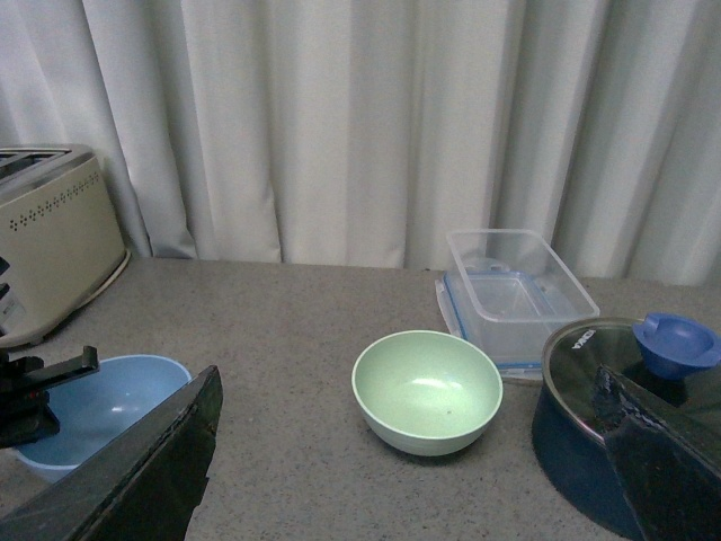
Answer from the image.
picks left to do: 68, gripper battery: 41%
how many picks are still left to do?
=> there are 68 picks left to do.
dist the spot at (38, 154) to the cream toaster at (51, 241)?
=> 0.138 meters
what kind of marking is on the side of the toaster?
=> there are rows of small dark dots along its upper side.
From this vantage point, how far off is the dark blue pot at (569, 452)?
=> 0.337 meters
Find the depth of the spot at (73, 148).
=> 0.598 meters
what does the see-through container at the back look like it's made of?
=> it looks like it's made of clear plastic.
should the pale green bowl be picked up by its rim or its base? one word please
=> rim
